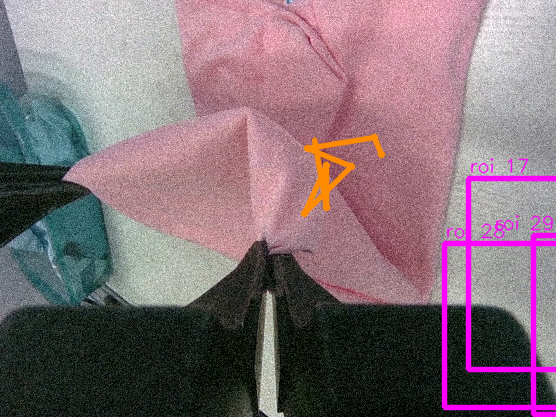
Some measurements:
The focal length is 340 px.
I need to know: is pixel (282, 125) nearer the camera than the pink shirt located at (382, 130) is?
No.

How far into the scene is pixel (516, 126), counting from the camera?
18 cm.

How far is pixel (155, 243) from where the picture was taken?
45 cm.

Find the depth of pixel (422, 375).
3 cm.

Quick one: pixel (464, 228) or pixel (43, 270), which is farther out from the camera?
Pixel (43, 270).

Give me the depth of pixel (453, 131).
19 cm.

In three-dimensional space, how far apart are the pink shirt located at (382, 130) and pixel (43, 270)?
64 cm.

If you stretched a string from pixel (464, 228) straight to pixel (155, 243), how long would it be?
37 cm.

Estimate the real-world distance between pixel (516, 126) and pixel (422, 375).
19 cm.

